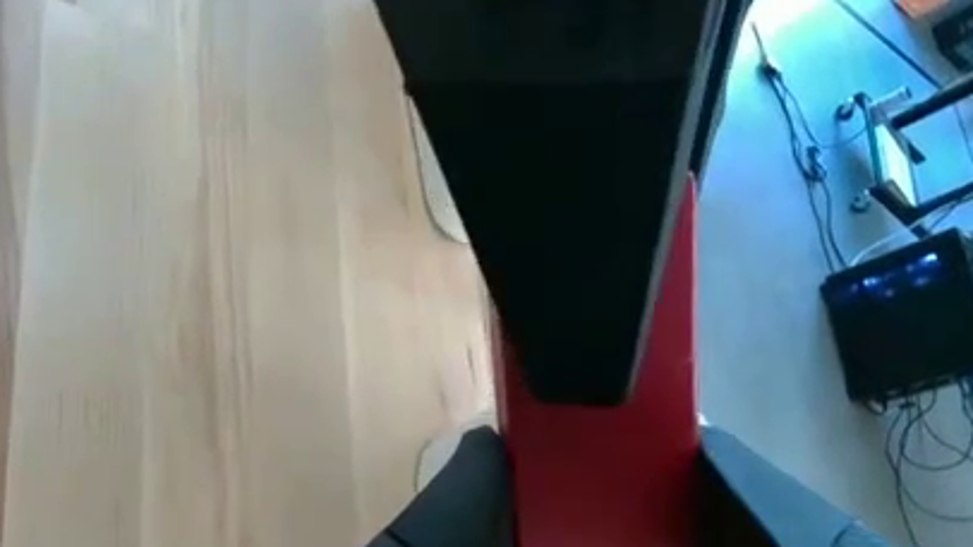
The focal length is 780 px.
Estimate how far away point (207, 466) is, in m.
0.311
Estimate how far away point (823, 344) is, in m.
2.862
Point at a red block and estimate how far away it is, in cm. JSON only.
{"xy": [605, 459], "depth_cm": 9.7}
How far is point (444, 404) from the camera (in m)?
0.404
